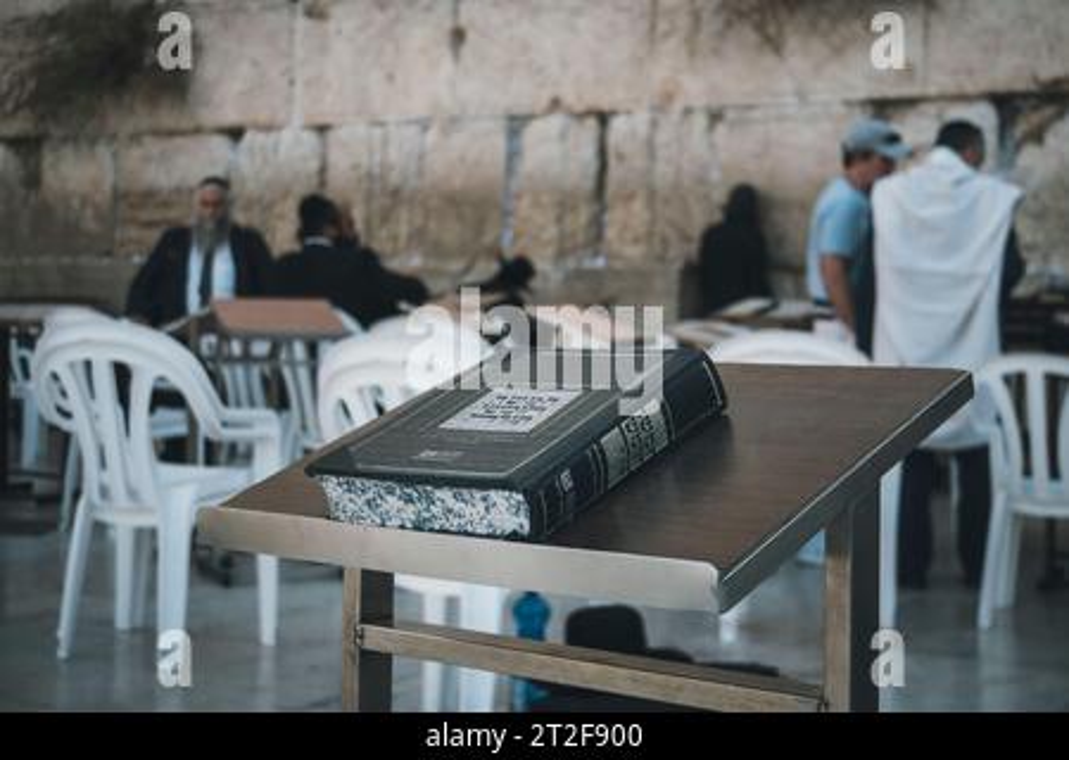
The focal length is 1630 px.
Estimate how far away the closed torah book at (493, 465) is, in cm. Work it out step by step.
Endpoints: (311, 473), (726, 402)
Physical size ≈ 38.3 cm
Apparent size = sqrt((726 - 311)^2 + (473 - 402)^2) = 421 px
Distance = focal length * physical size / apparent size = 1630 * 38.3 / 421 = 148.3 cm
